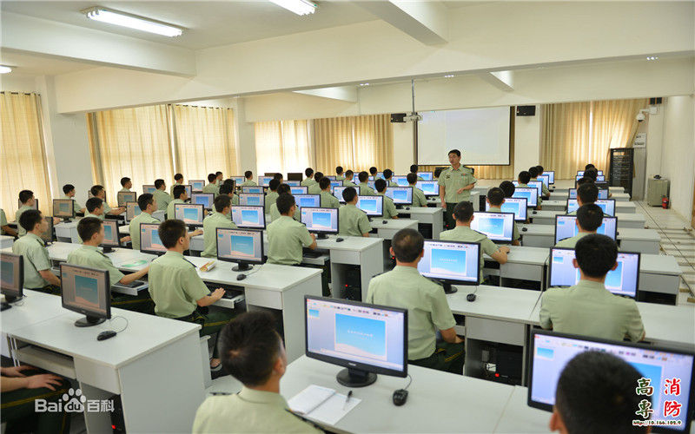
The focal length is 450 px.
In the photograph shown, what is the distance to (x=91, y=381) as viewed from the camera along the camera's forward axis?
2.62m

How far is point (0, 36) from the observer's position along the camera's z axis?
478 centimetres

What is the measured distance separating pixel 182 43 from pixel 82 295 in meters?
4.77

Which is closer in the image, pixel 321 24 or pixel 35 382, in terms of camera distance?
pixel 35 382

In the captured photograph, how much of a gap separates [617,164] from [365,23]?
32.3 ft

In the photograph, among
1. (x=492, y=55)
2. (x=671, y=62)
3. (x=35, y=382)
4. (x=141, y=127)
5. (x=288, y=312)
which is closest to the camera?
(x=35, y=382)

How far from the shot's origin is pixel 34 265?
4109 millimetres

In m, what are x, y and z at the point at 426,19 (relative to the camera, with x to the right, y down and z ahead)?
(0.81, -2.04, 4.60)

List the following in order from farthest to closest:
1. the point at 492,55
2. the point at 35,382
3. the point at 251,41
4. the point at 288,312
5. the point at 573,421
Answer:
the point at 251,41, the point at 492,55, the point at 288,312, the point at 35,382, the point at 573,421

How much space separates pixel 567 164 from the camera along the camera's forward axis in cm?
1317

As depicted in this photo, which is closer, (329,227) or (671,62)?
(329,227)

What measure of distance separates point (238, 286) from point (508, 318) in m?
2.42

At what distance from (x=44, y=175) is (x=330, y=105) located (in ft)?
23.2

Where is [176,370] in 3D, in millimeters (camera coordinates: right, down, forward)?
(-1064, 956, 2779)

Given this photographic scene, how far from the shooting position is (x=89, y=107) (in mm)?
8617

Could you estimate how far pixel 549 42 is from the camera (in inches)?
195

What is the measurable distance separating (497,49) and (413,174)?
11.9ft

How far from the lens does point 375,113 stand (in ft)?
40.0

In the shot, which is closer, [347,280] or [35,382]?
[35,382]

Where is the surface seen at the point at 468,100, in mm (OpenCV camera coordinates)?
(2926, -2822, 10766)

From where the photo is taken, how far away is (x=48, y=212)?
9.37 meters

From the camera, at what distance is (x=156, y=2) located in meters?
4.68

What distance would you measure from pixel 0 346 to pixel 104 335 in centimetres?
93
